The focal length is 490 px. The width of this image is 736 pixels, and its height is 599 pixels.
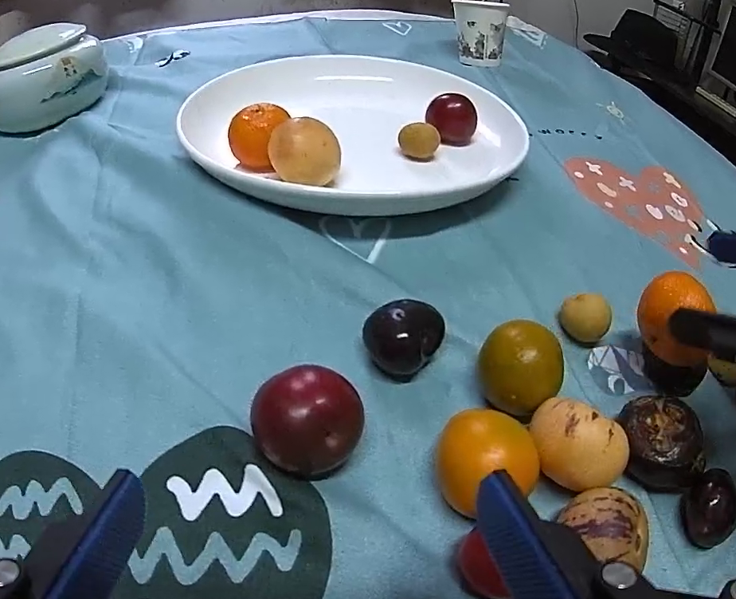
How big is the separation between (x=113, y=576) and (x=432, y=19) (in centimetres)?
78.6

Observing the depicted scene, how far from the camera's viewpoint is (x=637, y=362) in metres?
0.233

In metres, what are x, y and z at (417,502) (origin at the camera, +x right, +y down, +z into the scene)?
(0.020, 0.074, 0.169)

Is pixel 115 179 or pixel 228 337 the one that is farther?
pixel 115 179

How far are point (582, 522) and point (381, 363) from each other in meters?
0.104

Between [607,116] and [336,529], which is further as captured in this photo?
[607,116]

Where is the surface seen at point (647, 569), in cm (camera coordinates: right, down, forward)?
(11.7, 10.4, 15.2)

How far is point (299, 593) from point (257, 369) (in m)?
0.097

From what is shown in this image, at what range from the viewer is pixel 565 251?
11.38 inches

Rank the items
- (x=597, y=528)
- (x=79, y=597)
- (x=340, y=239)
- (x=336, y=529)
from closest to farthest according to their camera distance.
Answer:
(x=79, y=597) → (x=597, y=528) → (x=336, y=529) → (x=340, y=239)

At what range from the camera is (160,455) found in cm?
16.8

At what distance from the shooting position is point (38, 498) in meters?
0.145

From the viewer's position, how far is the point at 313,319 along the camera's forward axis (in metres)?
0.229

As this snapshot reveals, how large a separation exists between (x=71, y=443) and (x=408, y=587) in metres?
0.142

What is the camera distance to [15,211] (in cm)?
26.9

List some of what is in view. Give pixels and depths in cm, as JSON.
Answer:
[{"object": "lidded ceramic jar", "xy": [42, 78], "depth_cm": 33.5}, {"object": "large red plum", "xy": [306, 420], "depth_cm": 15.9}, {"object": "white plate", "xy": [358, 100], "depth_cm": 40.7}, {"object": "paper cup", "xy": [479, 31], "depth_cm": 51.7}]

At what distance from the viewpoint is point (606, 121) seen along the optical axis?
1.508 ft

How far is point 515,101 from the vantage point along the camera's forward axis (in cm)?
46.7
